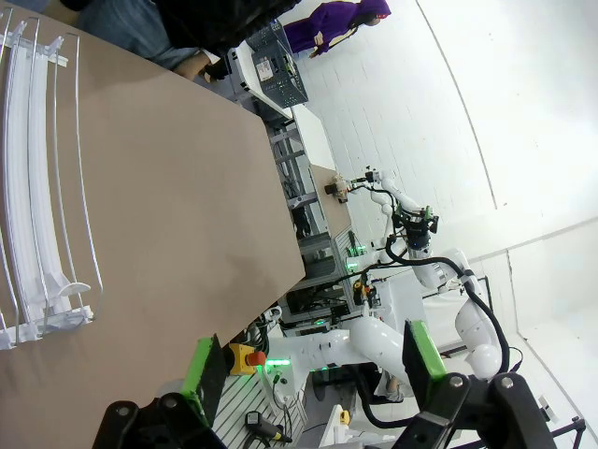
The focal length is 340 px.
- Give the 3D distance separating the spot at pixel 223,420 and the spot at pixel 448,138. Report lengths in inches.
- I'd say 171.1 inches.
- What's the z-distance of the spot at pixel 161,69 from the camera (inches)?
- Its depth is about 24.0 inches.
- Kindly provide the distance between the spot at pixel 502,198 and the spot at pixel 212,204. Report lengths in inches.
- They're about 170.2 inches apart.
